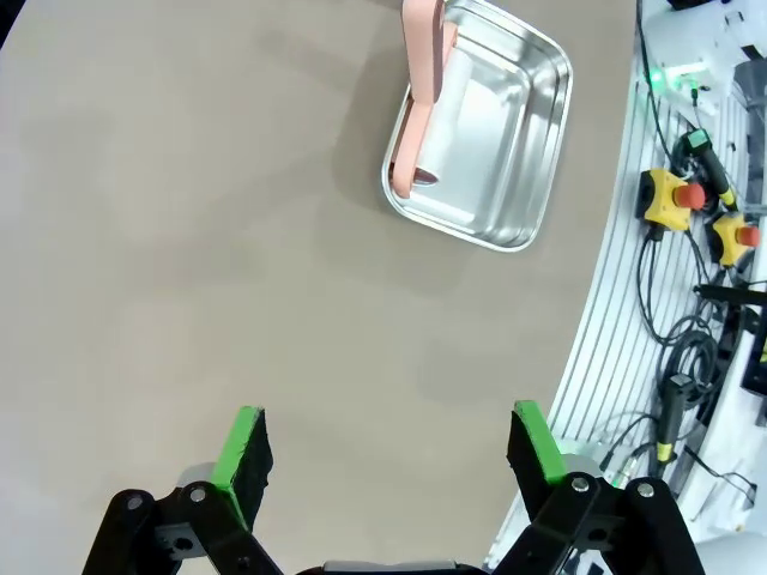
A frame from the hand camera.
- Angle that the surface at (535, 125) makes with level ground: 77°
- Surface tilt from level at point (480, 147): 1°
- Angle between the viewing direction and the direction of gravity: 17°
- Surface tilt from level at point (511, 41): 86°
